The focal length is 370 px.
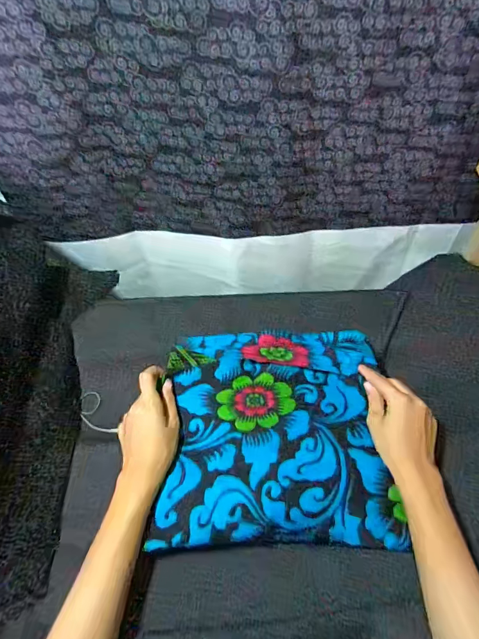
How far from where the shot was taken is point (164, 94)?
1.768ft

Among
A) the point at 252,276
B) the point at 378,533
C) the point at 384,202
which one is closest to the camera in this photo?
the point at 378,533

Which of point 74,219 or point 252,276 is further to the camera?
point 252,276

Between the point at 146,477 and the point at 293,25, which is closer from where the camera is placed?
the point at 146,477

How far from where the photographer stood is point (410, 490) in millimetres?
395

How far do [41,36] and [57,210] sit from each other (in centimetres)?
27.5

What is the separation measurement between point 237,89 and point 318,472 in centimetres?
52.1

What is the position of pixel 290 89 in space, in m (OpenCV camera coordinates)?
(0.072, -0.326, 0.520)

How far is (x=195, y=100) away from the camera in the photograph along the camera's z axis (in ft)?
1.771

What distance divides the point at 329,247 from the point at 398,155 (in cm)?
21.9

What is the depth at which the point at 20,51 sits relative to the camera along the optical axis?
488 millimetres

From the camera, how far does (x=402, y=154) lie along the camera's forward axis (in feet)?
2.015

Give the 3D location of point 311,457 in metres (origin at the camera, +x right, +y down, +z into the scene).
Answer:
(0.084, 0.161, 0.430)

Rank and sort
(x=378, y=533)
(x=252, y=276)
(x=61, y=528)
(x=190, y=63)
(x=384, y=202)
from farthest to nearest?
1. (x=252, y=276)
2. (x=384, y=202)
3. (x=190, y=63)
4. (x=61, y=528)
5. (x=378, y=533)

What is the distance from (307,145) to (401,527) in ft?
1.787

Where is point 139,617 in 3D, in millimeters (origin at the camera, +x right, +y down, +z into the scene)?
(-107, 316, 391)

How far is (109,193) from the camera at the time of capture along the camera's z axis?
2.232 ft

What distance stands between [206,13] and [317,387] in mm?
489

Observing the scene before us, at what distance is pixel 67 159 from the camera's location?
619 millimetres

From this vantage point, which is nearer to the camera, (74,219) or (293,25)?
(293,25)

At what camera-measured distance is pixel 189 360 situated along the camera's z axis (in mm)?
483

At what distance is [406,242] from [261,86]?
449mm

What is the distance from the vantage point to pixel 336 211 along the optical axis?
0.708 m
